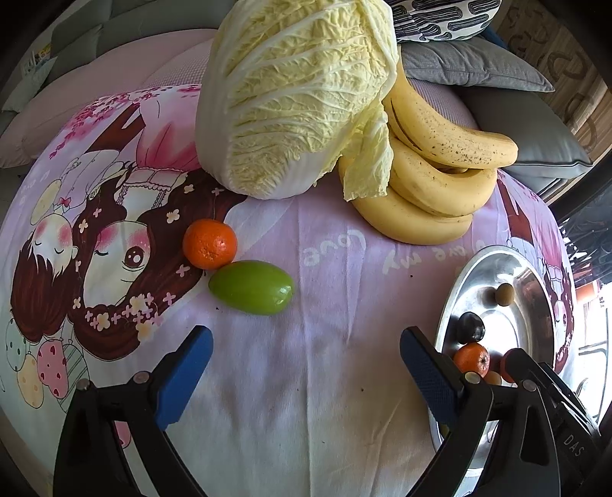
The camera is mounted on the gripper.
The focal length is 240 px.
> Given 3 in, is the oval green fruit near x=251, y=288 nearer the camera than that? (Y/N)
N
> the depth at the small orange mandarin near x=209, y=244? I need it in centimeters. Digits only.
14.4
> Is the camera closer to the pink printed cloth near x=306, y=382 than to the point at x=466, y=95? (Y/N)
Y
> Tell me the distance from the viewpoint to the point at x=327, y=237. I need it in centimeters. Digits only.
18.7
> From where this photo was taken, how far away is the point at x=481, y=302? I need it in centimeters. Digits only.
19.2
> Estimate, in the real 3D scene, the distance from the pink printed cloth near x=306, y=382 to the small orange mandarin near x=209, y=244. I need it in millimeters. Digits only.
116
